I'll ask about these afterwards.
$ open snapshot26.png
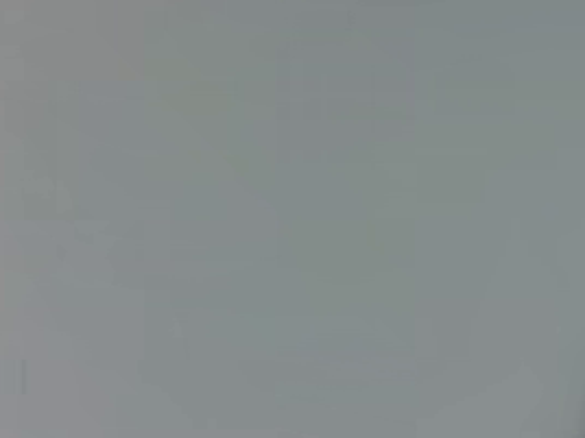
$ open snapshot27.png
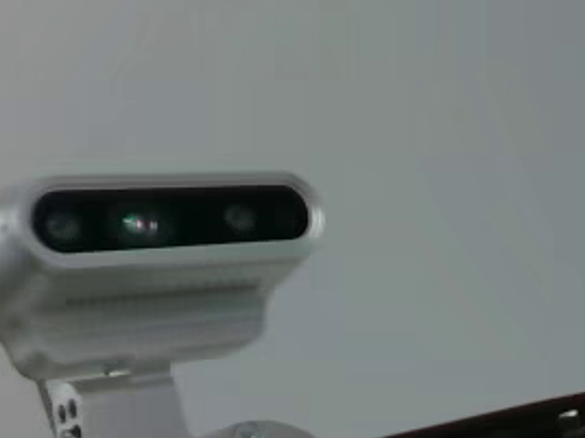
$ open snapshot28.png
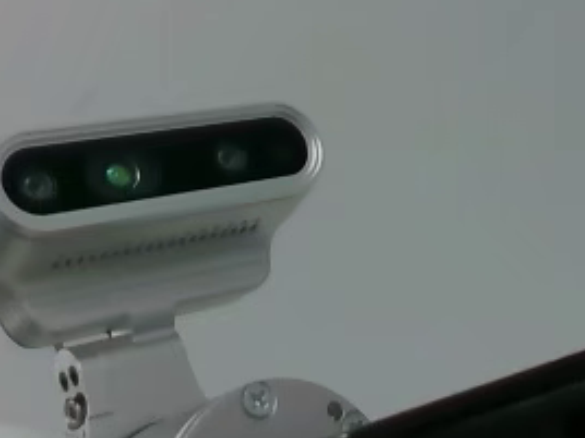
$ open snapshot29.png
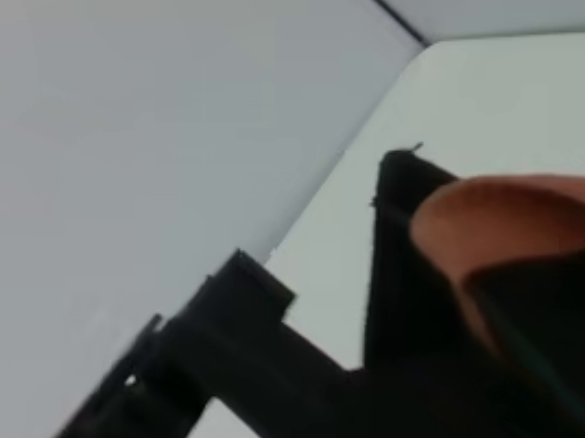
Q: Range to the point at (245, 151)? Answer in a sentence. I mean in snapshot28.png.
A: The camera is separated from the point at (245, 151) by 27.9 centimetres.
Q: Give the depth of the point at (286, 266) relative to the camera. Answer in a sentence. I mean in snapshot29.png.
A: The camera's distance to the point at (286, 266) comes out to 79.4 centimetres.
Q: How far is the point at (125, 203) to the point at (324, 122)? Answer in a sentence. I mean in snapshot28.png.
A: As the crow flies, the point at (125, 203) to the point at (324, 122) is 49.8 centimetres.
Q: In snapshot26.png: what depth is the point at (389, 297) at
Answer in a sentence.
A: The range from the camera to the point at (389, 297) is 74.6 centimetres.
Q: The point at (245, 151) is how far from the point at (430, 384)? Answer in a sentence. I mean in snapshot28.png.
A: Measured in 3D, the distance from the point at (430, 384) to the point at (245, 151) is 52.2 centimetres.
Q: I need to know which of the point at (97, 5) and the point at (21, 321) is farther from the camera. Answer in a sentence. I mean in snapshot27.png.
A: In terms of distance to the camera, between the point at (97, 5) and the point at (21, 321) the larger belongs to the point at (97, 5).
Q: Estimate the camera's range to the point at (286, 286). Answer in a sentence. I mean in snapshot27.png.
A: Measured from the camera, the point at (286, 286) is 78.0 centimetres away.
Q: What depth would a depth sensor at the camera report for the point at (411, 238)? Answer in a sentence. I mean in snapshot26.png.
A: The range from the camera to the point at (411, 238) is 74.8 centimetres.
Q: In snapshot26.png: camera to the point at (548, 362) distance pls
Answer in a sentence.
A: The range from the camera to the point at (548, 362) is 75.7 centimetres.
